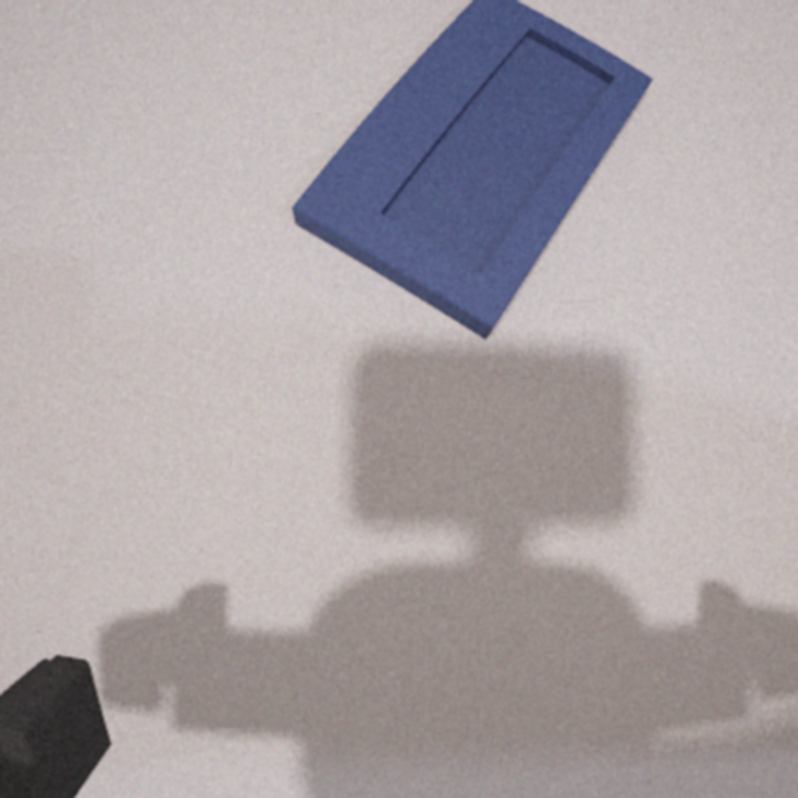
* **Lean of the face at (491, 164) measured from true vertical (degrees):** 90
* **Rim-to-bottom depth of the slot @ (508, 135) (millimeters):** 4
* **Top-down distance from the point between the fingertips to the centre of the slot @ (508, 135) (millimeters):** 131
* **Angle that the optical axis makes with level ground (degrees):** 79
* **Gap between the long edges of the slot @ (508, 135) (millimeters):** 28
